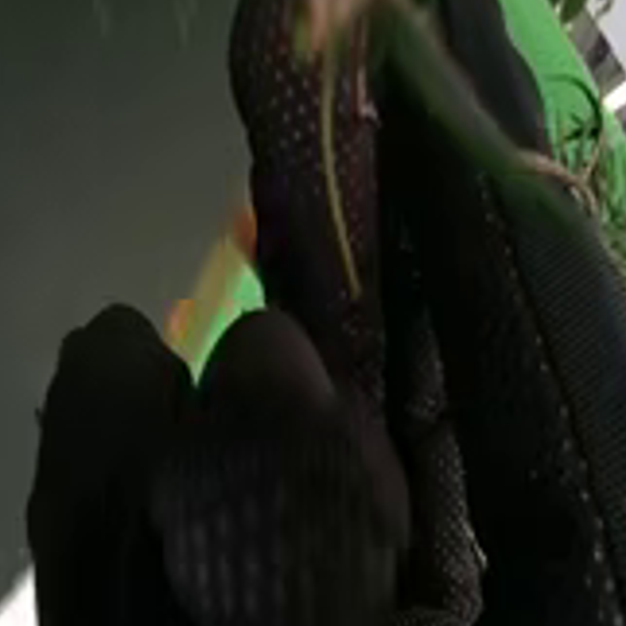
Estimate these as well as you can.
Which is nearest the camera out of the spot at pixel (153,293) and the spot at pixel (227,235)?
spot at pixel (153,293)
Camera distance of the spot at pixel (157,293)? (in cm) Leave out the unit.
24.7
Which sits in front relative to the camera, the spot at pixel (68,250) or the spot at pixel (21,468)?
spot at pixel (68,250)
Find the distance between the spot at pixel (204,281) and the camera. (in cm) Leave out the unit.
32.6
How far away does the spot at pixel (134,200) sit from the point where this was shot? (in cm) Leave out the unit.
18.0
